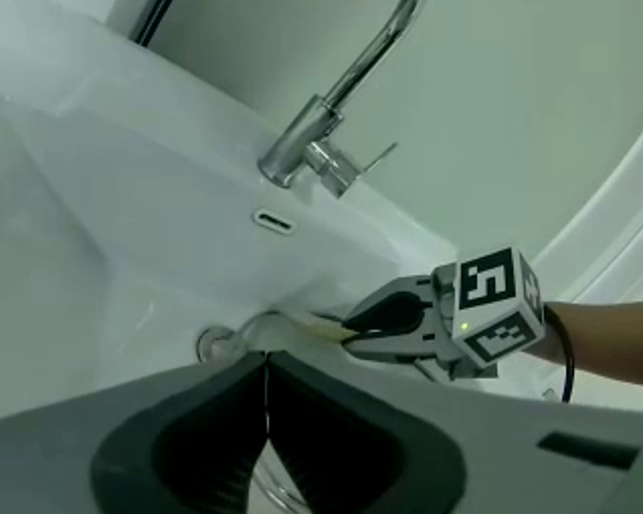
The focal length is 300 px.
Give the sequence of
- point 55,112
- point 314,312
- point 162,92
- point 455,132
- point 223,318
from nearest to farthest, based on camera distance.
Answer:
point 55,112
point 162,92
point 223,318
point 314,312
point 455,132

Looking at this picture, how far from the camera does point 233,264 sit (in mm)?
336

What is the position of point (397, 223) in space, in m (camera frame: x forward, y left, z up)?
(0.575, -0.143, 0.060)

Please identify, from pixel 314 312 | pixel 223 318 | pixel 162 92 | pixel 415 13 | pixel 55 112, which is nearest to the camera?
pixel 55 112

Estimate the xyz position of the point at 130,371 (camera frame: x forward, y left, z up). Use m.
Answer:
(0.228, 0.159, -0.105)

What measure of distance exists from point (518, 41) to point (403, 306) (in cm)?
65.4

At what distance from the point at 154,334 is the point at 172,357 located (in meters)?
0.028

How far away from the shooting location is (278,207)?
327 millimetres

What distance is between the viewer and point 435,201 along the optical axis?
77.8 centimetres

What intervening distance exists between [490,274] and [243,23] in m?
0.458

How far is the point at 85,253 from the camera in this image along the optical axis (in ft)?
0.792

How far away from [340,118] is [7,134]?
1.061ft

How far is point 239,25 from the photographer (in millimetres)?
364

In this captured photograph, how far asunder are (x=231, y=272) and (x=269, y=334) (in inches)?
3.79

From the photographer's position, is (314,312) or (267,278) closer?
(267,278)

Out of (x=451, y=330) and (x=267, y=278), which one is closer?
(x=451, y=330)

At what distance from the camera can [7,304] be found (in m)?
0.162

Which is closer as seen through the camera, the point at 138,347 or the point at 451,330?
the point at 138,347

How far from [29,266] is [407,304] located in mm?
381

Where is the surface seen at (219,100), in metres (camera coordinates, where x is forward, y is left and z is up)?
(0.321, 0.119, 0.188)

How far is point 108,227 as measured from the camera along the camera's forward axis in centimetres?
24.5

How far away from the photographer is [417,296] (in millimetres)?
344

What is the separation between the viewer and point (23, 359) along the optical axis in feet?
0.517
